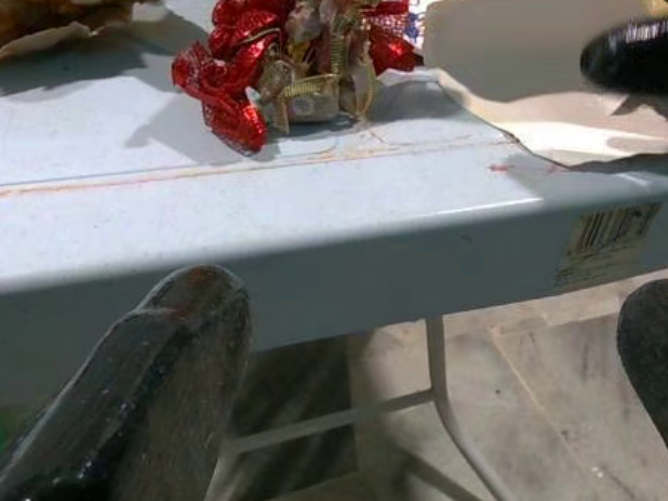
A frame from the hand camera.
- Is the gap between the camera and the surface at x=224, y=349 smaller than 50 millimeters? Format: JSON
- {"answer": false}
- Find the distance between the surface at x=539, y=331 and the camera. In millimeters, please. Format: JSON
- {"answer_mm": 1073}
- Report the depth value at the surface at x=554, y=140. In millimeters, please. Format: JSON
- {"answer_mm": 190}
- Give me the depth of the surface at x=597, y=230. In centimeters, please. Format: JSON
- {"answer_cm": 18.2}
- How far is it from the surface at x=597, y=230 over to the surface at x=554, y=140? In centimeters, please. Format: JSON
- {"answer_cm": 3.3}
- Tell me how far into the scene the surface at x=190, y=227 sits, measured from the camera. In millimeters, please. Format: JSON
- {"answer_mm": 153}
